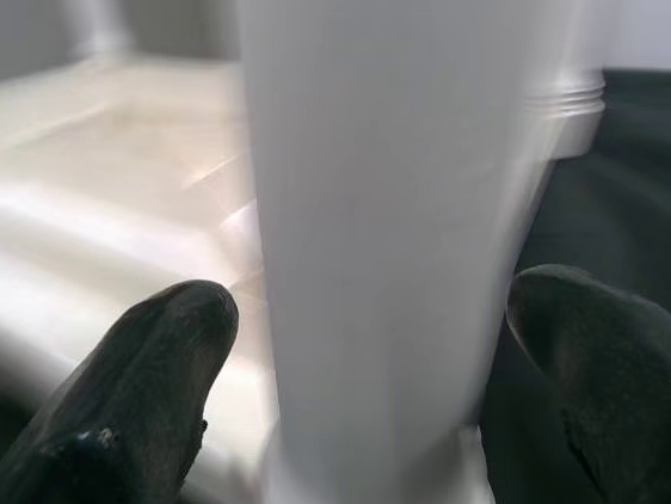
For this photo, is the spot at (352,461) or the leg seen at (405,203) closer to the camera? the leg seen at (405,203)
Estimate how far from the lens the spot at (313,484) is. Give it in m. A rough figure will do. ~0.10 meters
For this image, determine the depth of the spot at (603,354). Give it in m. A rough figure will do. ~0.07 meters
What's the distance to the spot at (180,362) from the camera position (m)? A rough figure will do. ~0.07 meters
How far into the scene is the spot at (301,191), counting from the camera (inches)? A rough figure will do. ~3 inches
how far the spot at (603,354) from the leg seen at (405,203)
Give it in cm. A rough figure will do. ~4 centimeters
